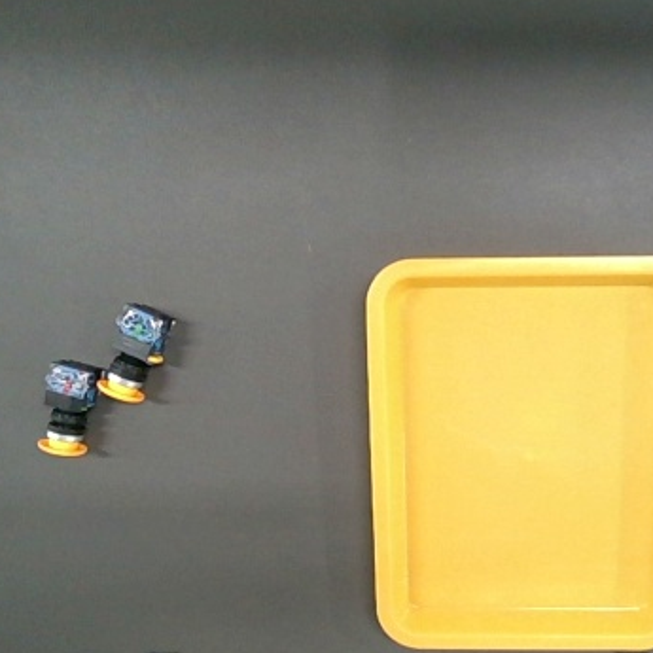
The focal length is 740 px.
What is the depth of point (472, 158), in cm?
58.6
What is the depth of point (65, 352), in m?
0.637
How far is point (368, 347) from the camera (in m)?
0.590
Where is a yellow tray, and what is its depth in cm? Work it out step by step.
Position in the image: (534, 379)
Edge pixels: (534, 258), (534, 648)
Size in the image = 648 - 258 = 390 px
Real size: about 33.1 cm
Depth = focal length * real size / size in the image = 740 * 33.1 / 390 = 62.8 cm
